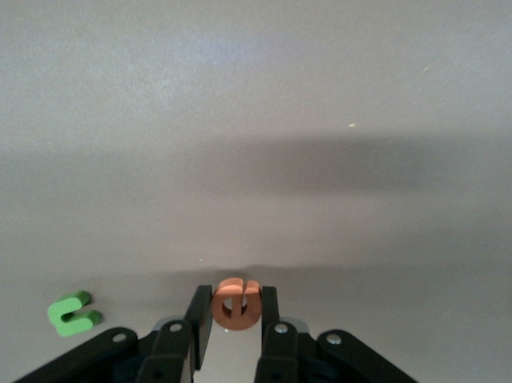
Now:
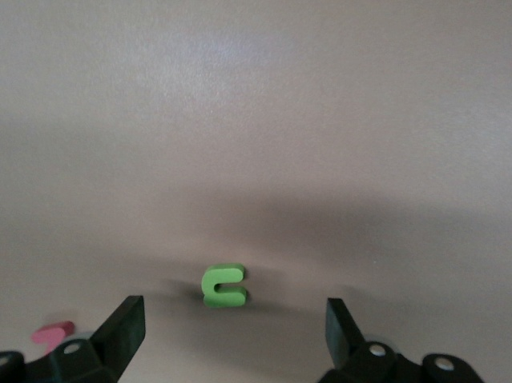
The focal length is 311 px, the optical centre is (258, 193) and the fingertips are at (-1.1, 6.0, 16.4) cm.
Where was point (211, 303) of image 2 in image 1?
[64, 332]
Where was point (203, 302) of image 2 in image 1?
[58, 333]
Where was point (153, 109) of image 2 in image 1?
out of view
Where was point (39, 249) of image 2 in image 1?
out of view
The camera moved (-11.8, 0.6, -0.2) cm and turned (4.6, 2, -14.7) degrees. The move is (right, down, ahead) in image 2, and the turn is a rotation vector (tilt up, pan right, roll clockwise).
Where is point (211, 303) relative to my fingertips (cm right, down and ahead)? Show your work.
Same point in image 1: (64, 332)
Lens distortion: small
Without the rotation = (64, 332) rotated by (-4.6, -2, 14.7) degrees = (7, 307)
Shift in x = 7 - 211 = -204 px
Pixels from centre = 7 - 258 = -251 px
Depth = (focal length · move right - pixels from centre · move ahead) / shift = (311 · (-11.8) - (-251) · (-0.2)) / (-204) = (-3669.8 - 50.2) / (-204) = -3720 / (-204) = 18.2 cm
Right of the camera = (x - centre x) · depth / focal length = (211 - 258) · 18.2 / 311 = -2.8 cm
Down from the camera = (y - centre y) · depth / focal length = (303 - 193) · 18.2 / 311 = 6.4 cm
Offset = (right, down, depth) - fingertips = (-2.8, 6.4, 18.2) - (-1.1, 6.0, 16.4) = (-1.7, 0.4, 1.8) cm
Between the fingers? no
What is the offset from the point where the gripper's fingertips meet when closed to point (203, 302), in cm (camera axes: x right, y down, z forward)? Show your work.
Same point in image 1: (58, 333)
Lens distortion: small
Without the rotation = (58, 333) rotated by (-4.6, -2, 14.7) degrees = (1, 307)
Shift in x = 1 - 203 = -202 px
Pixels from centre = 1 - 258 = -257 px
Depth = (focal length · move right - pixels from centre · move ahead) / shift = (311 · (-11.8) - (-257) · (-0.2)) / (-202) = (-3669.8 - 51.4) / (-202) = -3721.2 / (-202) = 18.4 cm
Right of the camera = (x - centre x) · depth / focal length = (203 - 258) · 18.4 / 311 = -3.3 cm
Down from the camera = (y - centre y) · depth / focal length = (302 - 193) · 18.4 / 311 = 6.4 cm
Offset = (right, down, depth) - fingertips = (-3.3, 6.4, 18.4) - (-1.1, 6.0, 16.4) = (-2.2, 0.4, 2.0) cm
Between the fingers? no
